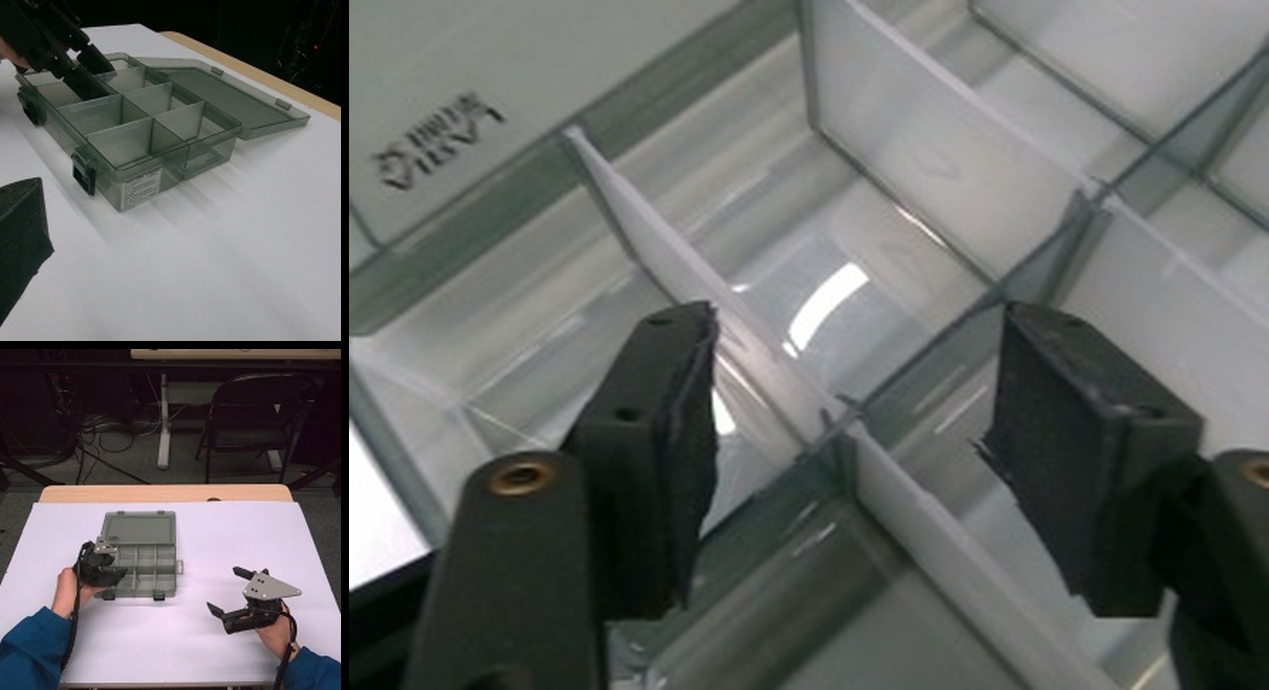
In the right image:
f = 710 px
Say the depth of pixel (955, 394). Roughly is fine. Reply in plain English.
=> Its depth is about 13 cm.
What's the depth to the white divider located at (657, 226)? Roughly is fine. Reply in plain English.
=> Somewhere near 11 cm.
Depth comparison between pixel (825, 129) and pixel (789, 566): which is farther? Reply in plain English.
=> The farther one is pixel (825, 129).
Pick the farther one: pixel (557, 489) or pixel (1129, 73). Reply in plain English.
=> I'd go with pixel (1129, 73).
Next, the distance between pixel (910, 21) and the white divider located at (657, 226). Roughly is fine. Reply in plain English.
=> It's about 9 cm.
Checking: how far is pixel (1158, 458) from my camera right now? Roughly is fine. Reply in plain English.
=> It's 7 cm away.
